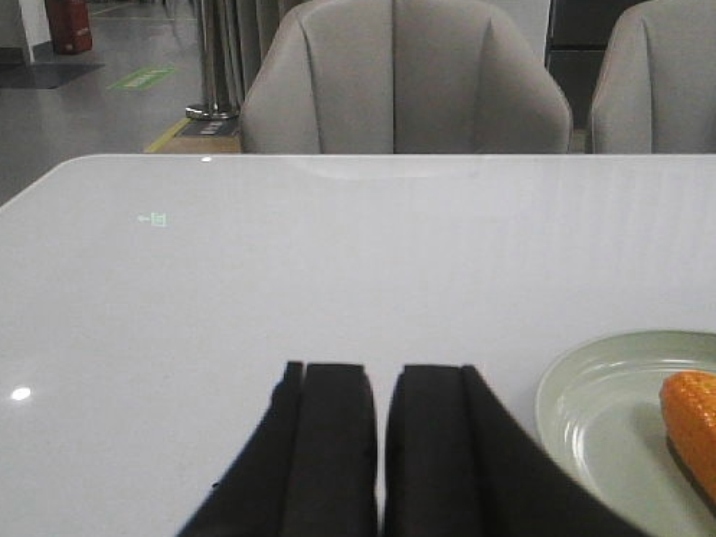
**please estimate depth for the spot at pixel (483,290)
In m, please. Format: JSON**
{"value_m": 0.537}

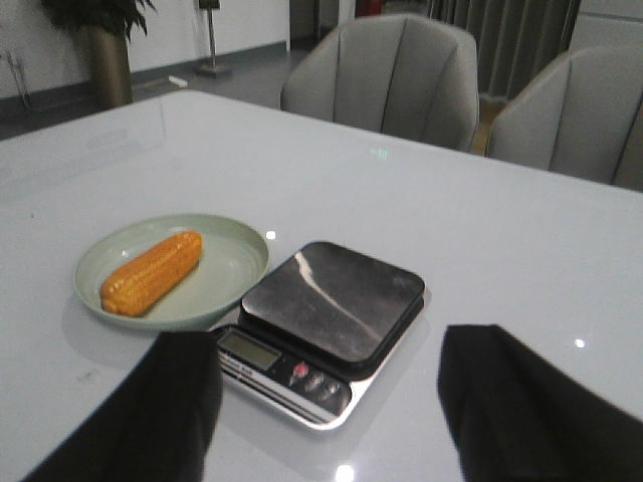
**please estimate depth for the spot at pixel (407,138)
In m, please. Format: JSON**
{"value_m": 1.196}

